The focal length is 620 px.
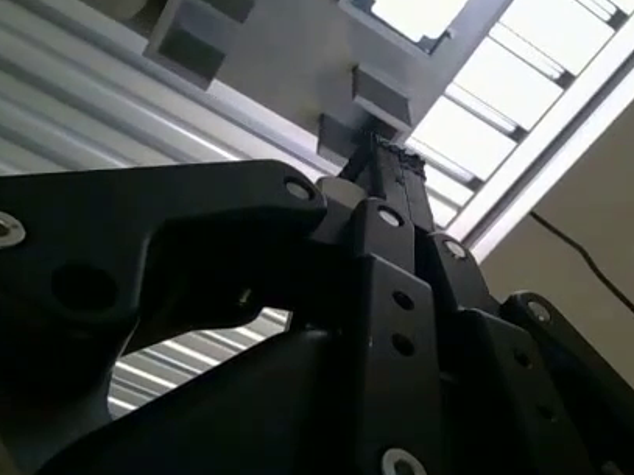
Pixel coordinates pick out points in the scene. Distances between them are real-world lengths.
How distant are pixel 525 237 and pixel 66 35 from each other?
1.211 meters

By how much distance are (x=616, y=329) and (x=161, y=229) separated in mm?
1631

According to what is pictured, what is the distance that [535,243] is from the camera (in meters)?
1.375

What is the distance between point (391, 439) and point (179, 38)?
0.274 meters

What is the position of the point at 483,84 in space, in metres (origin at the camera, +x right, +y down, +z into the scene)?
(0.091, -0.083, 0.326)

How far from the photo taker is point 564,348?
0.346 ft

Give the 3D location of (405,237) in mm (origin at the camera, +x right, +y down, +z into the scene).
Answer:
(17, 0, 116)

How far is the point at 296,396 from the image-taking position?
7.7cm

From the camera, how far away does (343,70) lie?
0.320 metres

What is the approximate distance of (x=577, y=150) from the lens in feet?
1.130

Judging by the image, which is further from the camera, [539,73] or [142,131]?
[142,131]

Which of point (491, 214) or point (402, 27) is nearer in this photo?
point (402, 27)

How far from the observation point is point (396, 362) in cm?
8.0

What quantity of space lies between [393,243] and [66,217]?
0.055 metres

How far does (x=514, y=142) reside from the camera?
1.134ft

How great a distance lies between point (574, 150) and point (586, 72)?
0.154 ft

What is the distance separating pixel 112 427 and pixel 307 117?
28.7 centimetres

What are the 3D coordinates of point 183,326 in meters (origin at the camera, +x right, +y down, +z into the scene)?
(-0.021, 0.014, 0.103)

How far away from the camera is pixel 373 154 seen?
156mm

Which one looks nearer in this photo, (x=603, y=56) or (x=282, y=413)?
(x=282, y=413)

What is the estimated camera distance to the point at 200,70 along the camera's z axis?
293mm

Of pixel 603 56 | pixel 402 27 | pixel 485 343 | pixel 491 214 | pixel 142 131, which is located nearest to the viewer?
pixel 485 343

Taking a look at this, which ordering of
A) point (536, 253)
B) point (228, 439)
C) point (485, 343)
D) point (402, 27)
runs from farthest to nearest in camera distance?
point (536, 253)
point (402, 27)
point (485, 343)
point (228, 439)
